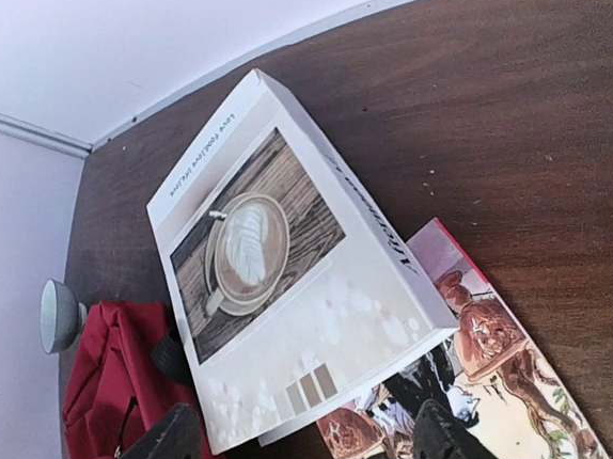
From the viewpoint of this photo, the point at (127, 353) is 0.24 meters away.
The camera is separated from the comic at (465, 393) by 0.16 meters.
Judging by eye, the point at (158, 242) is 0.28 meters from the camera.
From the lens, the point at (268, 291) is about 0.19 meters away.
Measured point to point, the point at (439, 266) and the comic at (465, 393) are 0.07 meters apart.
